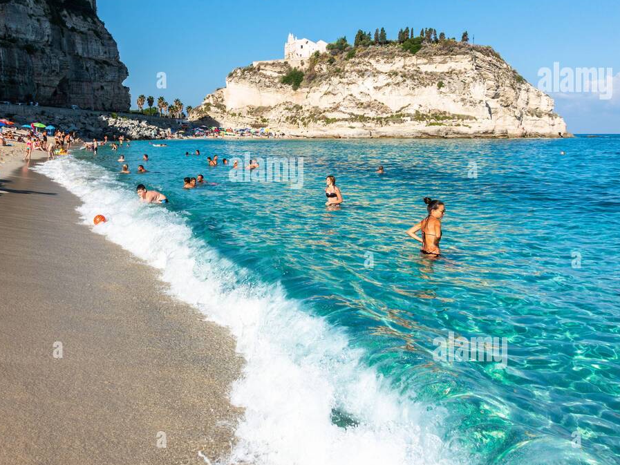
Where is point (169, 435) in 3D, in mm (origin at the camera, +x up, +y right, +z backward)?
(-1739, -1218, -3851)

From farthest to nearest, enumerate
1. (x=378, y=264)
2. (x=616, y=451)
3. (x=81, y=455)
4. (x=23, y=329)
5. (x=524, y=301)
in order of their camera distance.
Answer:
(x=378, y=264)
(x=524, y=301)
(x=23, y=329)
(x=616, y=451)
(x=81, y=455)

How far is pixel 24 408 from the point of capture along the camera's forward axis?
391cm

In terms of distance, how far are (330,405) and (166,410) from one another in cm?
159

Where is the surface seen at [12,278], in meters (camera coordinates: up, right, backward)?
(-0.78, -4.99, -7.08)

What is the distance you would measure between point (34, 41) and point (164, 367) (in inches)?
3010

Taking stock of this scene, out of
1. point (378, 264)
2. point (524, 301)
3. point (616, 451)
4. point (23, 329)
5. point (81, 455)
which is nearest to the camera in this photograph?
point (81, 455)

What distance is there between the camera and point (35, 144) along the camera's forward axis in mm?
38973

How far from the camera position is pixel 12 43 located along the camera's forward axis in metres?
58.5

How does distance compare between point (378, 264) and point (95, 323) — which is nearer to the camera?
point (95, 323)

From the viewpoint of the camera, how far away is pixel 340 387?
4.84m

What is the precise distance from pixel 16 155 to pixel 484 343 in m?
36.7

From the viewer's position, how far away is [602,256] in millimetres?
10652

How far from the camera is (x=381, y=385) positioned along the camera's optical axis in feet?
15.6

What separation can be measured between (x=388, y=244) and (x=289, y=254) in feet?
8.92

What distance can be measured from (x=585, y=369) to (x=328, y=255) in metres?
5.08

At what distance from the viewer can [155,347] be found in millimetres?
5499

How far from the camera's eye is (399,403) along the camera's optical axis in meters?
4.49

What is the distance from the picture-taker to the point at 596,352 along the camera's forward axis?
595cm

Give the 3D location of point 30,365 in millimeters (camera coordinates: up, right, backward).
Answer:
(-1432, -3029, -4637)

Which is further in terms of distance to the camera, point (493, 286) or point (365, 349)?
point (493, 286)

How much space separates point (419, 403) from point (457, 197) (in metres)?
16.7
